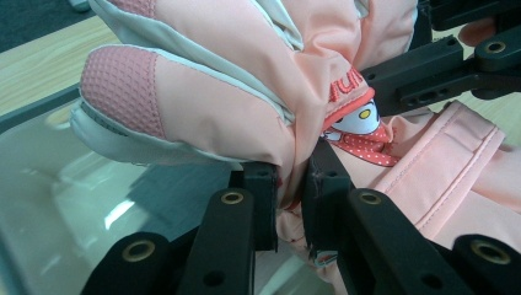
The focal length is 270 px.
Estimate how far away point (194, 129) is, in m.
0.075
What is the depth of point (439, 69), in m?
0.093
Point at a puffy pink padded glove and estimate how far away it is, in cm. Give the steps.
Location: (226, 87)
Edge pixels: (84, 97), (371, 97)
Apparent size = 371 − 84 = 287 px
Physical size ≈ 8.3 cm
Distance = focal length × physical size ÷ apparent size = 270 × 8.3 ÷ 287 = 7.8 cm
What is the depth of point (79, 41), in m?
0.332
